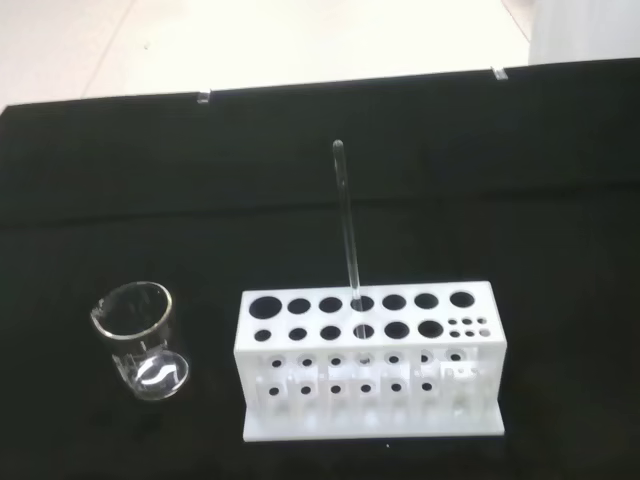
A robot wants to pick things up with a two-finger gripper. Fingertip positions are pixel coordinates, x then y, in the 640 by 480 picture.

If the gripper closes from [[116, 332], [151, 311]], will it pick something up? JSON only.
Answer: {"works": false, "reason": "too_narrow"}

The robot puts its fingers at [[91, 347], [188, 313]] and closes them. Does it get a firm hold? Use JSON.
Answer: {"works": true}

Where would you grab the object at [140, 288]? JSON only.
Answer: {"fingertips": [[91, 350], [187, 311]]}

